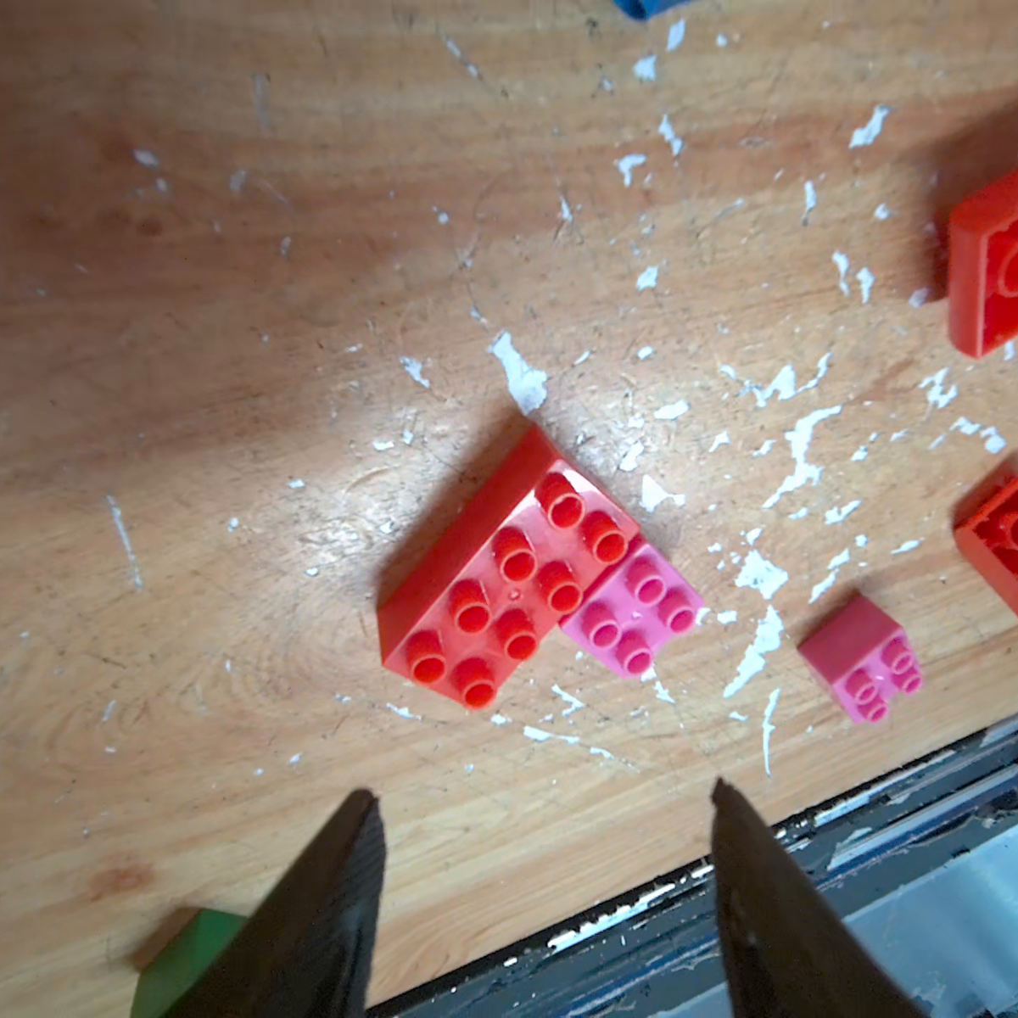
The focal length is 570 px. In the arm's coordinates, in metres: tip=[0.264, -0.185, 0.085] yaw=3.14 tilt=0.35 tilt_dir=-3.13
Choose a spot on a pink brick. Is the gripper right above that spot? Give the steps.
Pink brick: pixel (859, 655)
Where the gripper would land: (472, 636)
Gap right in the image ≈ 0.138 m
Gap up in the image ≈ -0.050 m
Image right, in the arm's axes = (cos(yaw), sin(yaw)) = (cos(3.14), sin(3.14)) = (-1.000, 0.002)
Image up, in the arm's axes = (-sin(yaw), cos(yaw)) = (-0.002, -1.000)
Move = gap right × image right + gap up × image up = 0.138 × (-1.000, 0.002) + (-0.050) × (-0.002, -1.000) = (-0.138, 0.050) m
New position = tip + move = (0.264, -0.185) + (-0.138, 0.050) = (0.126, -0.135) m
Length of the move = √((-0.138)² + 0.050²) = 0.147 m
Lined up (within 0.02 m)? 0.147 ≥ 0.02, so no
